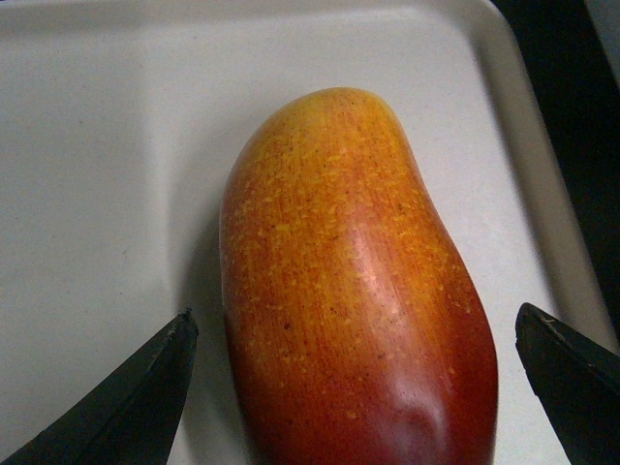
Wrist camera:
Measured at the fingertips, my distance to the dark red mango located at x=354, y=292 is 3.2 centimeters.
